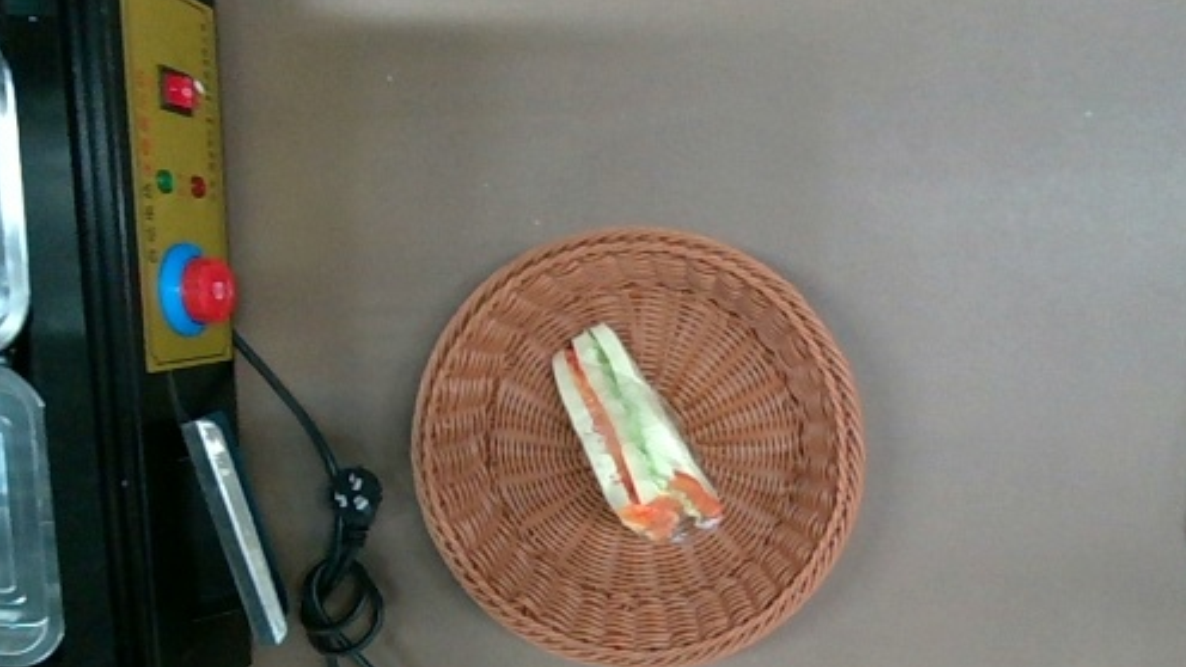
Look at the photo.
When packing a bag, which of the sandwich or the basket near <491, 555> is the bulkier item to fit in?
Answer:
The basket.
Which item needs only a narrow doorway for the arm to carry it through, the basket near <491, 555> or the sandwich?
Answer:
The sandwich.
